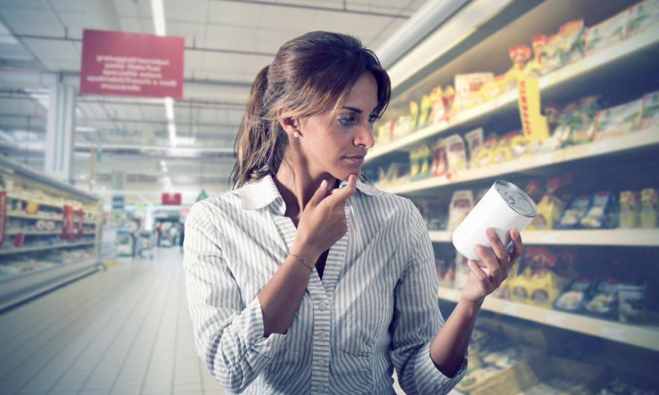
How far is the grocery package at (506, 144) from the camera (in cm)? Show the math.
Endpoints: (521, 130), (493, 162)
Actual span ≈ 21.5 cm
Apparent span = sqrt((521 - 493)^2 + (162 - 130)^2) = 43 px
Focal length ≈ 420 px
Depth = focal length * actual span / apparent span = 420 * 21.5 / 43 = 210.0 cm
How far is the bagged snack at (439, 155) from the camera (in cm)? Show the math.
Endpoints: (439, 138), (438, 176)
Actual span ≈ 23.4 cm
Apparent span = sqrt((439 - 438)^2 + (176 - 138)^2) = 38 px
Depth = focal length * actual span / apparent span = 420 * 23.4 / 38 = 258.6 cm
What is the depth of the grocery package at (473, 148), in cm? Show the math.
Endpoints: (467, 132), (473, 167)
Actual span ≈ 20.1 cm
Apparent span = sqrt((473 - 467)^2 + (167 - 132)^2) = 36 px
Depth = focal length * actual span / apparent span = 420 * 20.1 / 36 = 234.5 cm
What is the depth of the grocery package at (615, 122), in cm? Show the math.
Endpoints: (593, 139), (642, 98)
Actual span ≈ 24.5 cm
Apparent span = sqrt((642 - 593)^2 + (139 - 98)^2) = 64 px
Depth = focal length * actual span / apparent span = 420 * 24.5 / 64 = 160.8 cm
